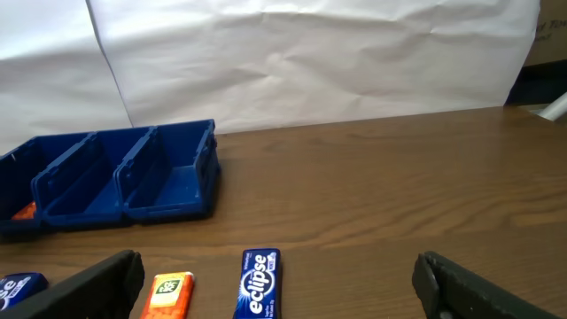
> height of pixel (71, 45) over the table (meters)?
0.204
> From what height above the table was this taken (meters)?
0.249
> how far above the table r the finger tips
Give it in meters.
0.173
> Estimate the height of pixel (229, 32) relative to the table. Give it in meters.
0.201
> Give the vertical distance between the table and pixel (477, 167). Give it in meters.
0.000
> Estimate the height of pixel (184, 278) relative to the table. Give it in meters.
0.019
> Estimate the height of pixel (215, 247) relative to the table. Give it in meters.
0.000
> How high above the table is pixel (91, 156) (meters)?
0.058
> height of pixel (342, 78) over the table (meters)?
0.097
